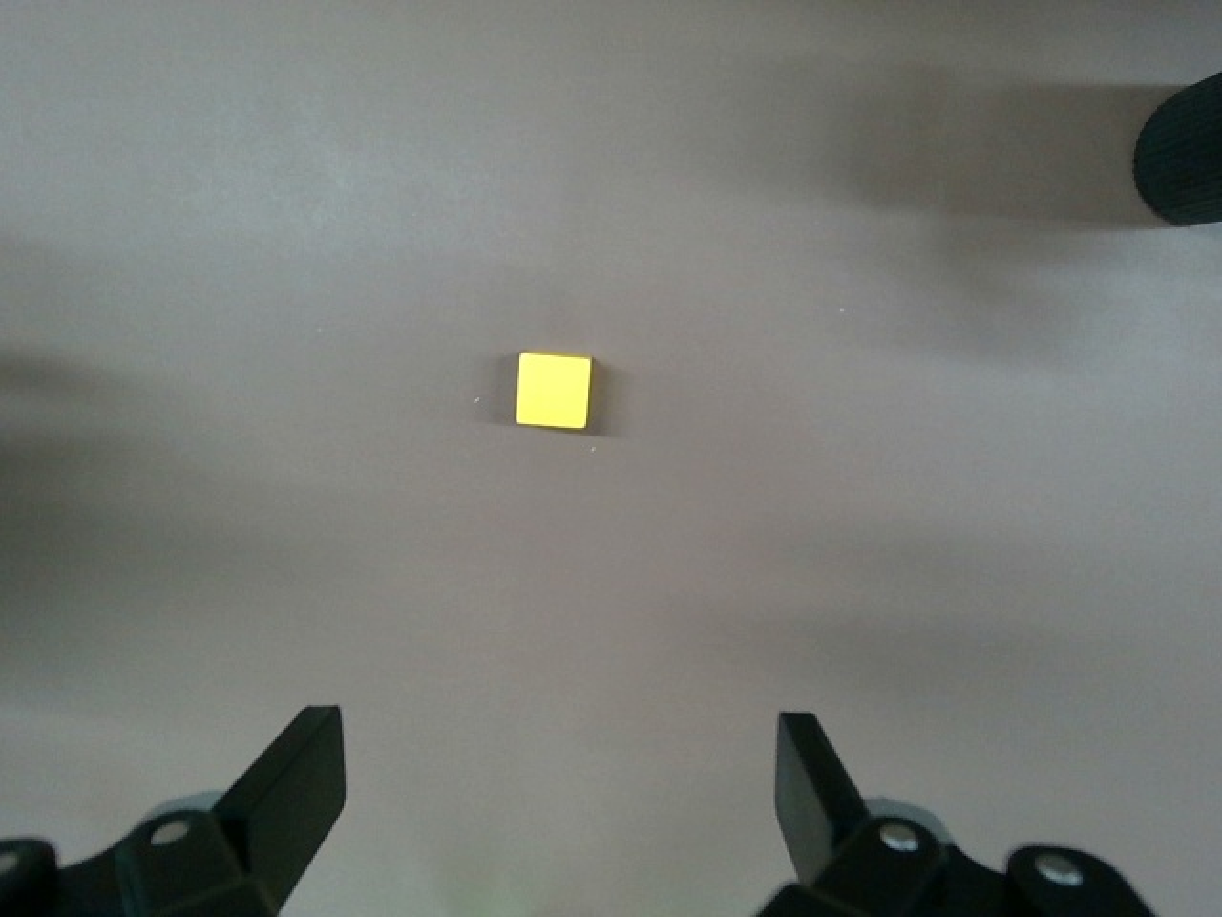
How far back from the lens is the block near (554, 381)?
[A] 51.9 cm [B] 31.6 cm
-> [A] 51.9 cm
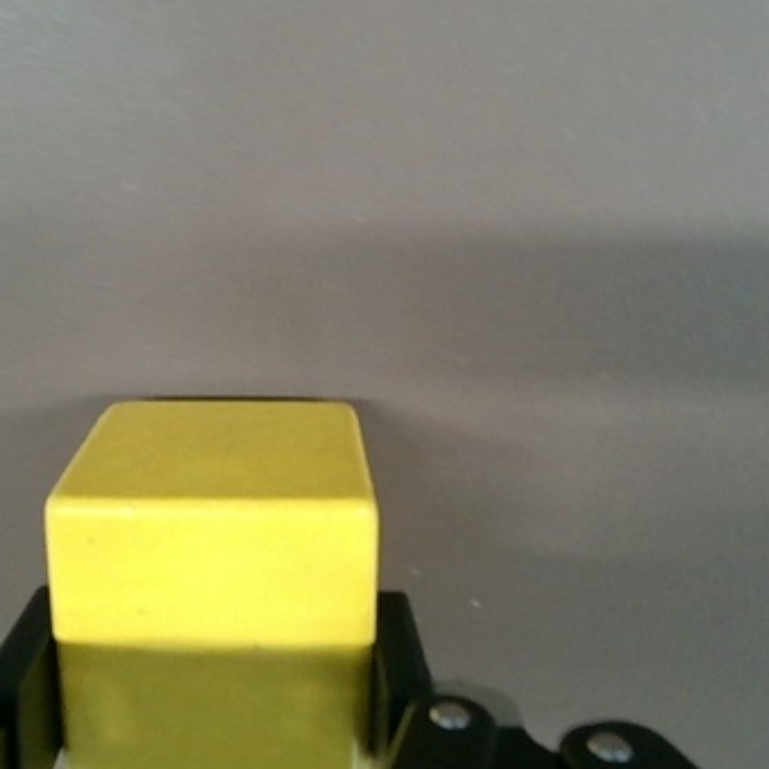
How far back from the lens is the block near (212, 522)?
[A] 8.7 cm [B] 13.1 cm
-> [B] 13.1 cm
